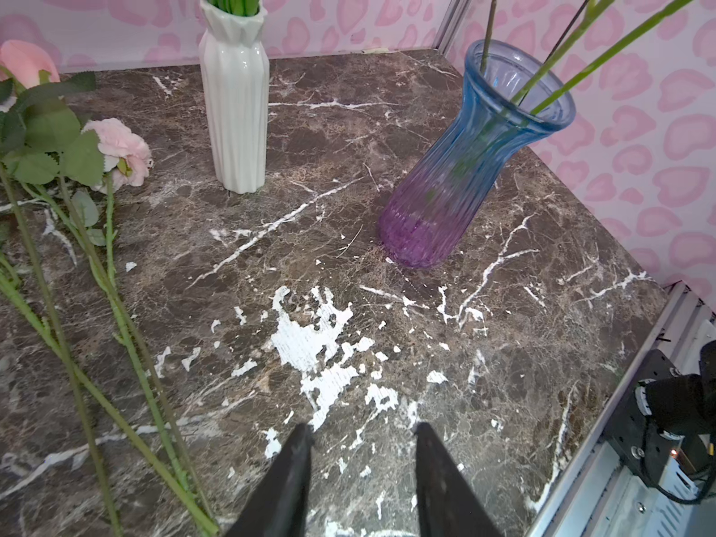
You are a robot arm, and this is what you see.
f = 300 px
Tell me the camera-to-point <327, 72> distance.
55.9 centimeters
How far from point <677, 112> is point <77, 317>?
88.5 centimeters
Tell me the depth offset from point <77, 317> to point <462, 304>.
12.7 centimeters
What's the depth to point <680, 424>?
35.6 centimeters
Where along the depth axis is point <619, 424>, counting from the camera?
37.2 centimeters
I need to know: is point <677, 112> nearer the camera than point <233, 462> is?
no
